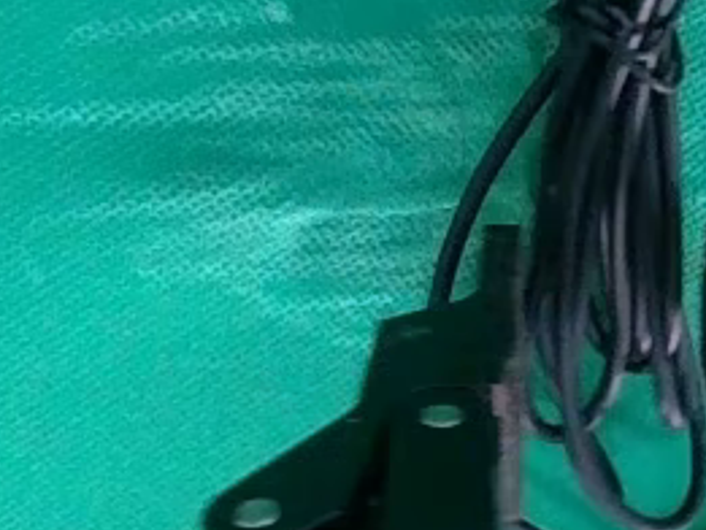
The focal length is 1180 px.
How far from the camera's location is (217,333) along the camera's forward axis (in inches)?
6.61

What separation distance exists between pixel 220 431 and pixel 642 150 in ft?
0.24

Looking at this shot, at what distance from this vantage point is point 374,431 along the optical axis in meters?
0.11

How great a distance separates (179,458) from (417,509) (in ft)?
0.28

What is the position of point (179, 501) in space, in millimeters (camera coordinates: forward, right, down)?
(177, -24, 34)

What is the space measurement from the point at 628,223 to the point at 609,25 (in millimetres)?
25

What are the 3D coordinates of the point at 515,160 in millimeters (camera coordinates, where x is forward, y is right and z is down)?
(159, 22, -14)

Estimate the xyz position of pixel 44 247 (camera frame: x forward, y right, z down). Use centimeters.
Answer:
(16.1, -3.9, -0.2)

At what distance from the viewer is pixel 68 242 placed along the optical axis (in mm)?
161

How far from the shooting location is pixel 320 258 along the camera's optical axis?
0.541 feet

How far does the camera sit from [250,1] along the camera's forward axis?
15.1cm

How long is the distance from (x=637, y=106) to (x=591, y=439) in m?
0.05

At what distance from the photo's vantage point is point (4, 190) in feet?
0.52

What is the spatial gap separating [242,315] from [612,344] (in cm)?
5.1

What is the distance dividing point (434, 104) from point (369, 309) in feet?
0.10

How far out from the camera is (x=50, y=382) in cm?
16.8

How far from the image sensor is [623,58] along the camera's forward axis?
0.14m

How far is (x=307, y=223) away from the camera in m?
0.16
